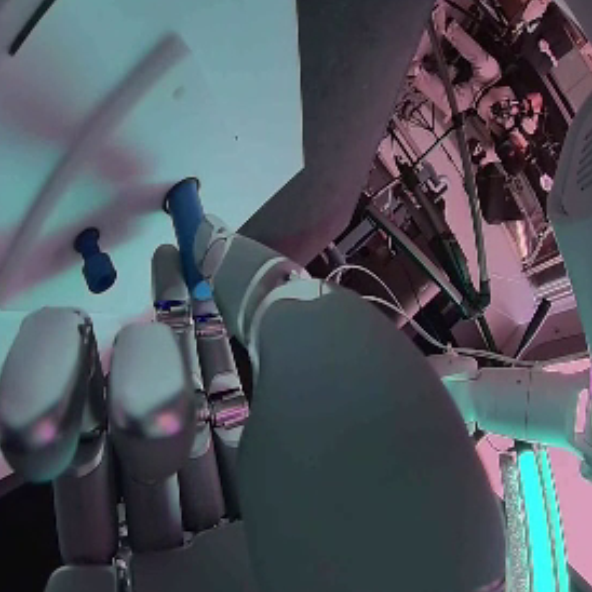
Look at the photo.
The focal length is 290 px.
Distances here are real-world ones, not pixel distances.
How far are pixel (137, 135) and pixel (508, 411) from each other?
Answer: Roughly 50.4 cm.
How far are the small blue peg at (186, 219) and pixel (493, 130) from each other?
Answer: Roughly 294.2 cm.
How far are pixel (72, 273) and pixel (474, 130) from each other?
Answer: Roughly 296.9 cm.
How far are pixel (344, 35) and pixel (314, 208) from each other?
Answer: Roughly 24.1 cm.
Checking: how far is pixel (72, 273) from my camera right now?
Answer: I'd say 11.2 cm.
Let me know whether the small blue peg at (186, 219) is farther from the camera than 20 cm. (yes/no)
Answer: no
